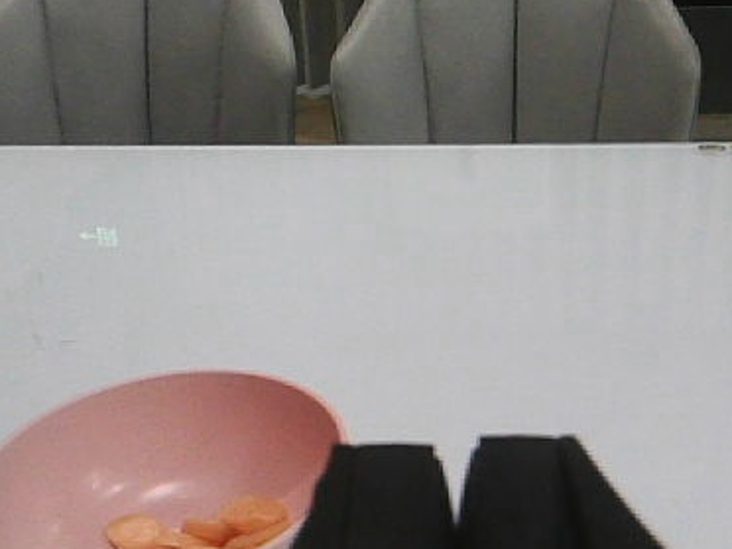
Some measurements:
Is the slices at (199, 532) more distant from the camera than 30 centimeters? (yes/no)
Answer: yes
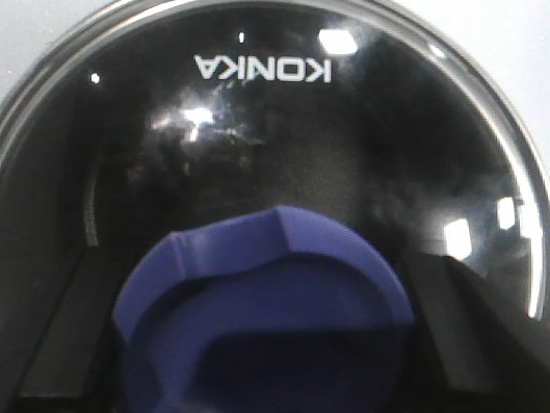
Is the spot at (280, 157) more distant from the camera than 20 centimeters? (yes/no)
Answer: no
